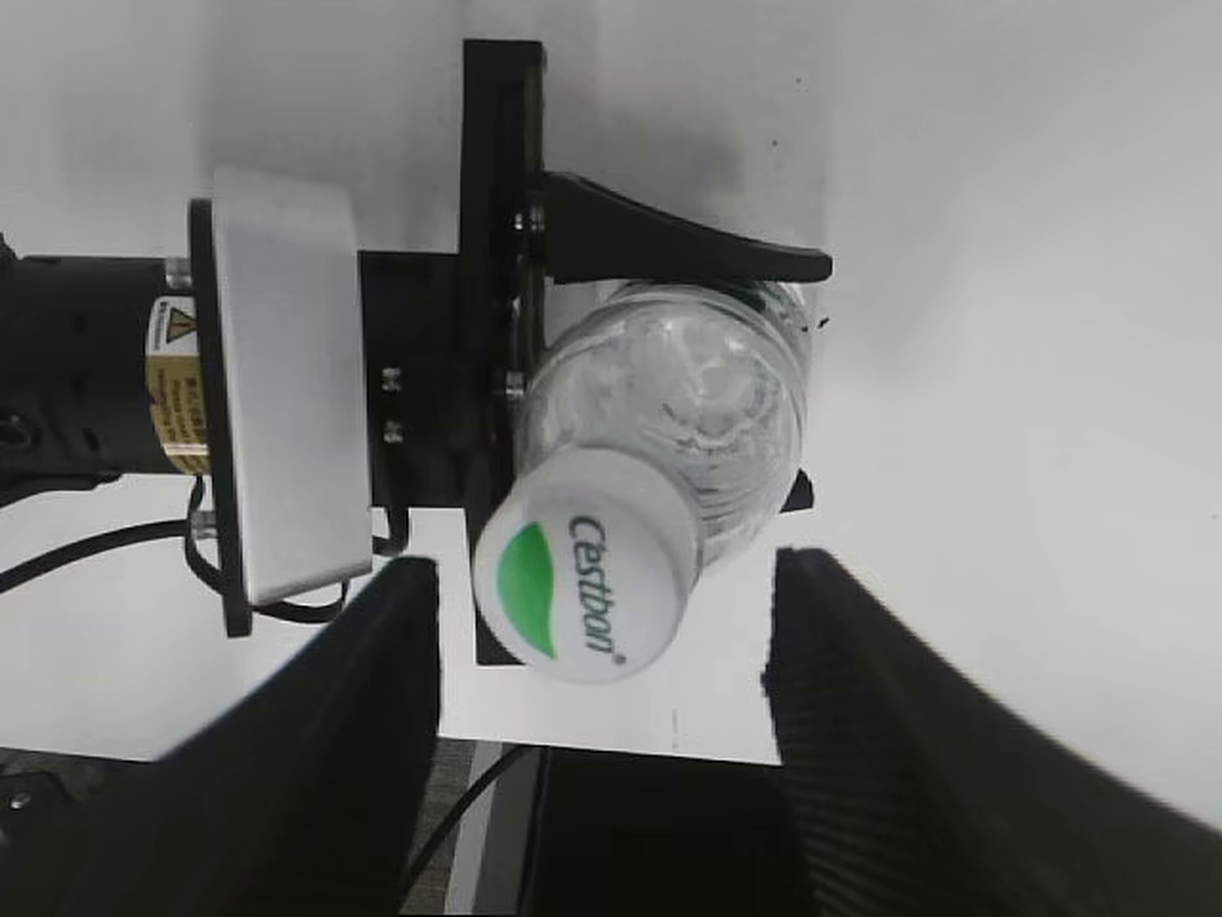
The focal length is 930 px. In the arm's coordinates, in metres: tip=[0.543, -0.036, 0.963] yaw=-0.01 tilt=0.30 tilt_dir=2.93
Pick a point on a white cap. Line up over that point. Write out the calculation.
White cap: pixel (587, 554)
Spot straight below the gripper: (624, 584)
Gap right in the image ~ -0.005 m
Gap up in the image ~ 0.003 m
Image right, in the arm's axes = (cos(yaw), sin(yaw)) = (cos(-0.01), sin(-0.01)) = (1.000, -0.010)
Image up, in the arm's axes = (-sin(yaw), cos(yaw)) = (0.010, 1.000)
Move = gap right * image right + gap up * image up = -0.005 * (1.000, -0.010) + 0.003 * (0.010, 1.000) = (-0.005, 0.003) m
New position = tip + move = (0.543, -0.036) + (-0.005, 0.003) = (0.538, -0.033) m
Length of the move = sqrt((-0.005)**2 + 0.003**2) = 0.006 m
Lined up already (within 0.02 m)? 0.006 < 0.02, so yes
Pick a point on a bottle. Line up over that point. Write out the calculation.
Bottle: pixel (663, 411)
Spot straight below the gripper: (624, 584)
Gap right in the image ~ -0.007 m (as if seen from straight overhead; perspective puts the point's pixel right of the landing spot)
Gap up in the image ~ 0.004 m
Image right, in the arm's axes = (cos(yaw), sin(yaw)) = (cos(-0.01), sin(-0.01)) = (1.000, -0.010)
Image up, in the arm's axes = (-sin(yaw), cos(yaw)) = (0.010, 1.000)
Move = gap right * image right + gap up * image up = -0.007 * (1.000, -0.010) + 0.004 * (0.010, 1.000) = (-0.007, 0.004) m
New position = tip + move = (0.543, -0.036) + (-0.007, 0.004) = (0.536, -0.032) m
Length of the move = sqrt((-0.007)**2 + 0.004**2) = 0.008 m
Lined up already (within 0.02 m)? 0.008 < 0.02, so yes
